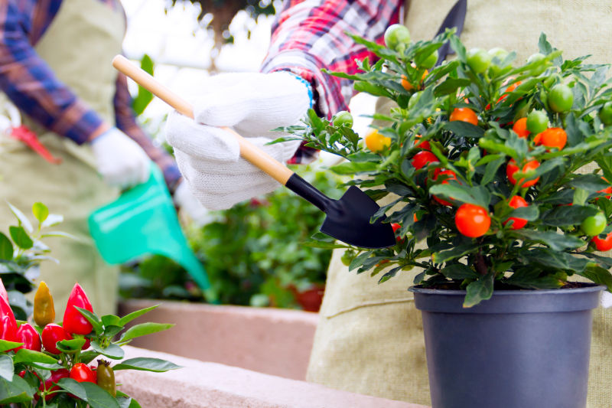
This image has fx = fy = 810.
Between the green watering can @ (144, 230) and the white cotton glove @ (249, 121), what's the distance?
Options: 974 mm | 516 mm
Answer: 516 mm
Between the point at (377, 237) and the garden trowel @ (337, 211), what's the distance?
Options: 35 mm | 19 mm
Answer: 35 mm
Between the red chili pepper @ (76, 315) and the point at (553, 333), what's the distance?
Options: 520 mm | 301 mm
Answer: 301 mm
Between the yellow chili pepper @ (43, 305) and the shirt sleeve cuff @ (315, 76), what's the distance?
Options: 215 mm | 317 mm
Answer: 317 mm
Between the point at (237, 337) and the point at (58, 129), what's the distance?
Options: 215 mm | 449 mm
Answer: 449 mm
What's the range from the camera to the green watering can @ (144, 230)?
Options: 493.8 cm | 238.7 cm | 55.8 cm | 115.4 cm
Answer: 115.4 cm
